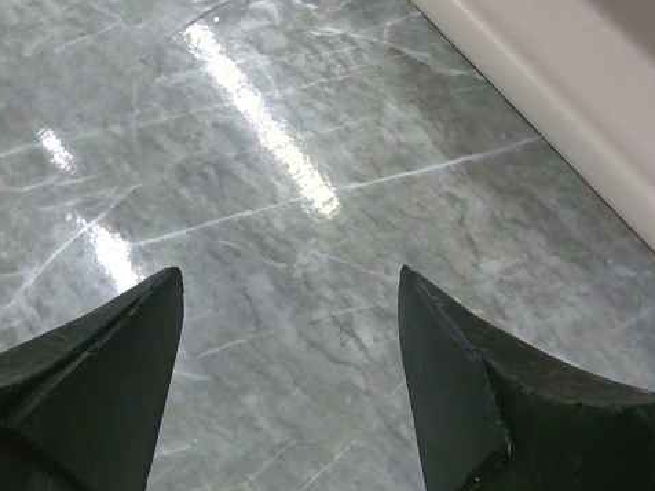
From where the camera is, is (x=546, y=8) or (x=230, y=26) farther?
(x=230, y=26)

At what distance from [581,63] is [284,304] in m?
0.23

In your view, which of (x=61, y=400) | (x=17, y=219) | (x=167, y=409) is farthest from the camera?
(x=17, y=219)

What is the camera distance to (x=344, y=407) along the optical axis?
320mm

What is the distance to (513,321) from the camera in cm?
32.7

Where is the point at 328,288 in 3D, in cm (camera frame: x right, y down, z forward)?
(0.0, 2.6, 33.2)

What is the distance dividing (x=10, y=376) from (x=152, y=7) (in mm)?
353

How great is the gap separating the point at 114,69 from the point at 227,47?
0.259ft

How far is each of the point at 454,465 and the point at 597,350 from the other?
270mm

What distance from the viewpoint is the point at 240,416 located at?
0.32 m

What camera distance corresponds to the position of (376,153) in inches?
13.58

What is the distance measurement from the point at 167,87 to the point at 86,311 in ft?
0.51

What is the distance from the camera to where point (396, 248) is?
335 mm

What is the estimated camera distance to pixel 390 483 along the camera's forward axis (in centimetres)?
31.4

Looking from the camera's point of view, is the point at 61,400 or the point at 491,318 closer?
the point at 61,400

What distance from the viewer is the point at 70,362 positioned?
0.08 metres

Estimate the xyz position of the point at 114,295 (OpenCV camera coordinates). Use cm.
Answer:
(-13.2, 3.1, 33.3)

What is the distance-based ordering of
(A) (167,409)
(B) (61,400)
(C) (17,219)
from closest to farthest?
(B) (61,400) → (A) (167,409) → (C) (17,219)

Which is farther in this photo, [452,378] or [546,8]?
[546,8]

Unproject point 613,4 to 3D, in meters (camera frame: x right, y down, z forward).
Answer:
(0.178, -0.150, 0.333)

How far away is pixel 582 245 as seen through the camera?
33.3cm

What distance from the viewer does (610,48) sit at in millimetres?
328

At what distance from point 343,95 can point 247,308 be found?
5.93 inches
